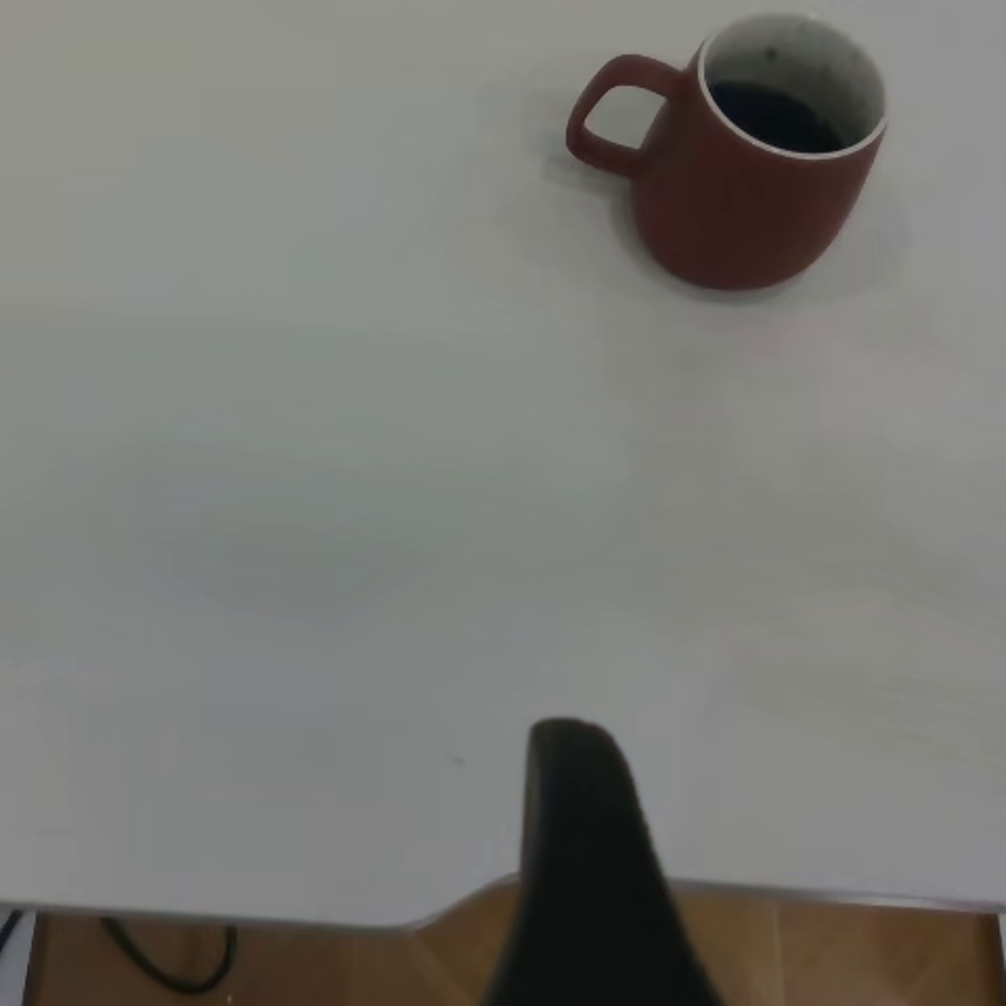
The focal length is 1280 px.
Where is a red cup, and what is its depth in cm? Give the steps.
Location: (738, 210)
Edges: (689, 65), (830, 242)
Span in the image = √((830 - 689)² + (242 - 65)²) = 226 px
Physical span ≈ 9.8 cm
Depth = focal length × physical span / span in the image = 1280 × 9.8 / 226 = 55.5 cm
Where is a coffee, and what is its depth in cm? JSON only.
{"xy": [780, 120], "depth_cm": 55.3}
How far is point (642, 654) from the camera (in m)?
0.502
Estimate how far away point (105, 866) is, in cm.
45.6
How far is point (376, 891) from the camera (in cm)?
45.8
